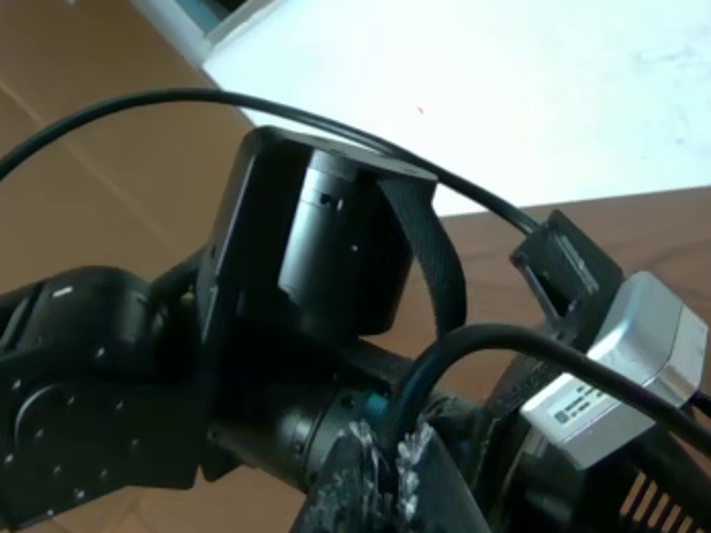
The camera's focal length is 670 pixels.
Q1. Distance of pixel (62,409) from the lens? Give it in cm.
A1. The camera is 19.8 centimeters from pixel (62,409).

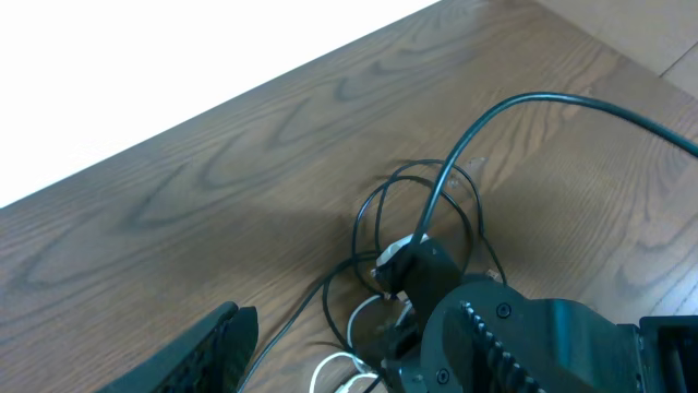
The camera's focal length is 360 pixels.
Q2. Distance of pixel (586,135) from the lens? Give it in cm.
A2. The camera is 57.4 centimeters from pixel (586,135).

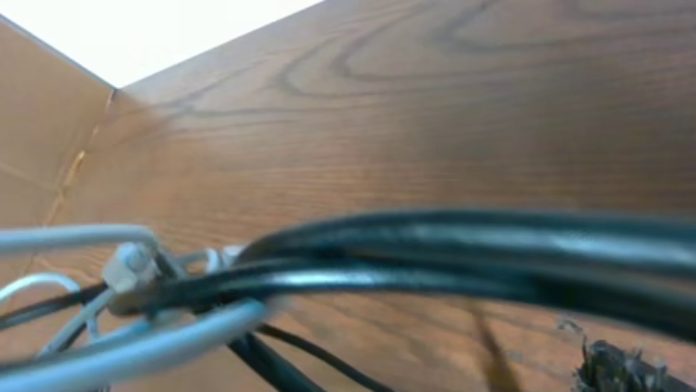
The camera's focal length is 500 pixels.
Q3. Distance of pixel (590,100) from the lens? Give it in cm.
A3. The camera is 29.3 centimeters from pixel (590,100).

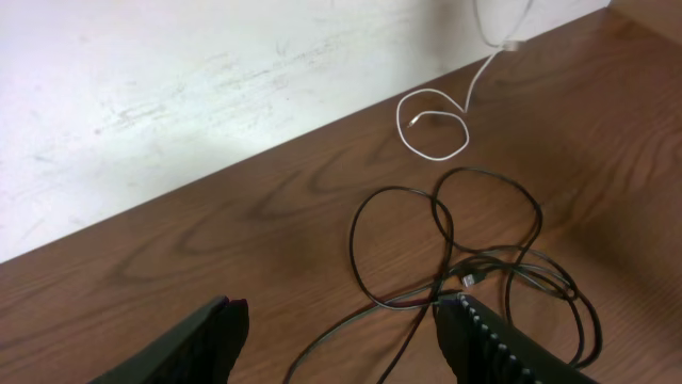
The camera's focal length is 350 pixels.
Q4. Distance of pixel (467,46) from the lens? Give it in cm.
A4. The camera is 63.1 centimeters from pixel (467,46).

